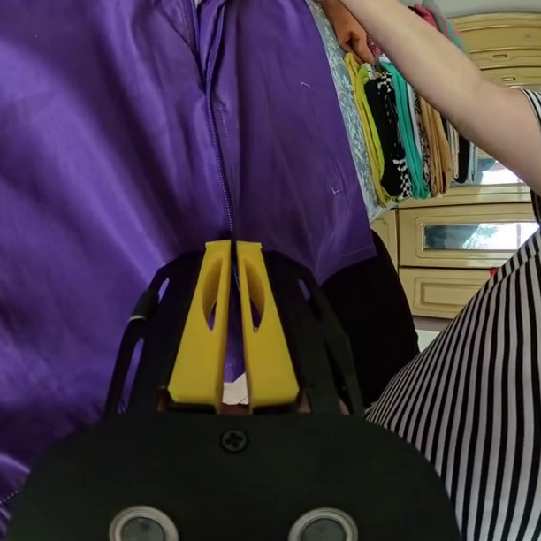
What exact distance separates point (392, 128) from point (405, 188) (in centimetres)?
13.1

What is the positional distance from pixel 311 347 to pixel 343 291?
0.29 m

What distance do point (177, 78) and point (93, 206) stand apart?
10.6 cm

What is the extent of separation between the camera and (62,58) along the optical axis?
0.235ft

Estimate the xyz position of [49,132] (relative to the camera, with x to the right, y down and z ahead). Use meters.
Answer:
(-0.108, -0.068, 0.079)

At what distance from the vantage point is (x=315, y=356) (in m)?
0.08

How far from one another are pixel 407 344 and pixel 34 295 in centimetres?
45.5

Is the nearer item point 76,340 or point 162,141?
point 76,340

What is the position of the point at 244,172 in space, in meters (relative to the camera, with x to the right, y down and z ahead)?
(-0.019, -0.077, 0.185)

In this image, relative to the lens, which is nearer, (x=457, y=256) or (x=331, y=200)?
(x=331, y=200)

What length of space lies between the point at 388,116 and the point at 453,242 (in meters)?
1.08

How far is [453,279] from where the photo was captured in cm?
123.3

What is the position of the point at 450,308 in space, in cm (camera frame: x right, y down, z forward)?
(109.2, 23.7, 129.8)

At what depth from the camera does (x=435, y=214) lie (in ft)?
3.96

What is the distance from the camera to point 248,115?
7.34 inches

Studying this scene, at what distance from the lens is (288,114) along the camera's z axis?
9.41 inches

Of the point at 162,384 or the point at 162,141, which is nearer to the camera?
the point at 162,384

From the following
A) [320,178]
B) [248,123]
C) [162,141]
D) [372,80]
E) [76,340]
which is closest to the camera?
[76,340]

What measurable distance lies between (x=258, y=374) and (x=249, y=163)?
16.8 centimetres

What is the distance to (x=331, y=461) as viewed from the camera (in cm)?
4.7

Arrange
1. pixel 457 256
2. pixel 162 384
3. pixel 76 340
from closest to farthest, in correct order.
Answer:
1. pixel 162 384
2. pixel 76 340
3. pixel 457 256

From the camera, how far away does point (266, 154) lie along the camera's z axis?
0.678 ft

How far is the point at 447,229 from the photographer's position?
46.90 inches
